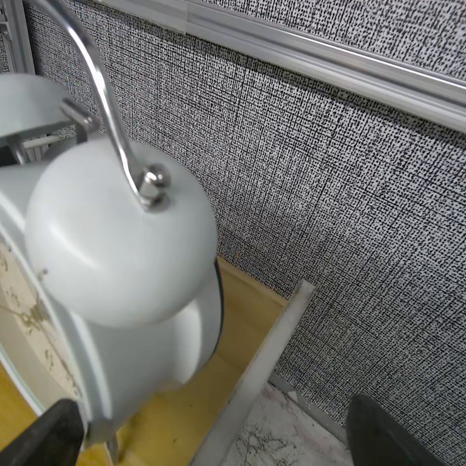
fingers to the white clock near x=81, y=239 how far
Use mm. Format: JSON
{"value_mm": 68}

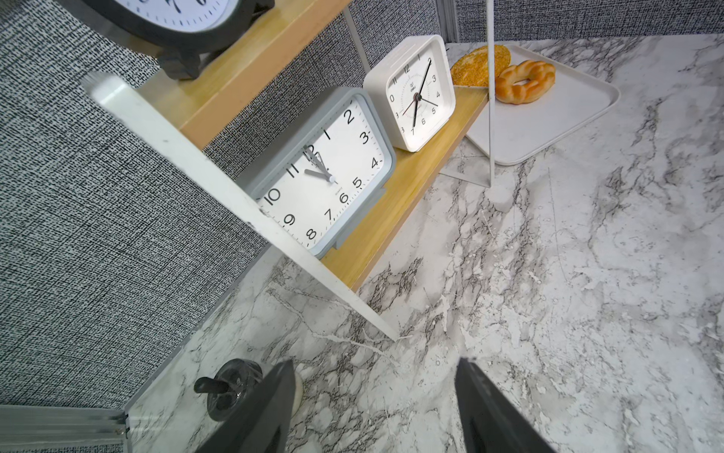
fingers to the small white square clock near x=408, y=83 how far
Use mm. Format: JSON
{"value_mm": 251}

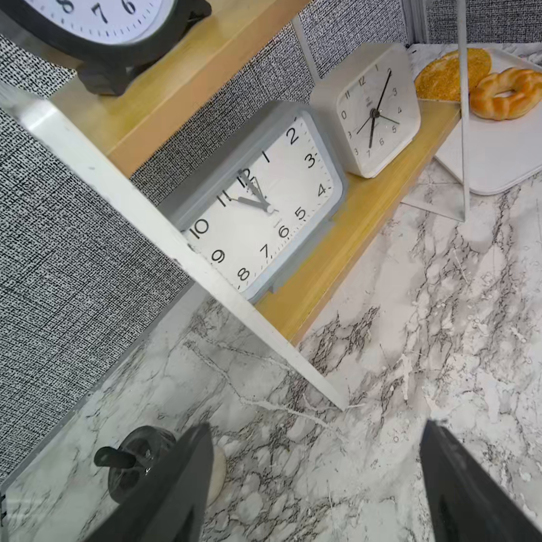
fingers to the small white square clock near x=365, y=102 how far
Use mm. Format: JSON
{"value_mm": 256}

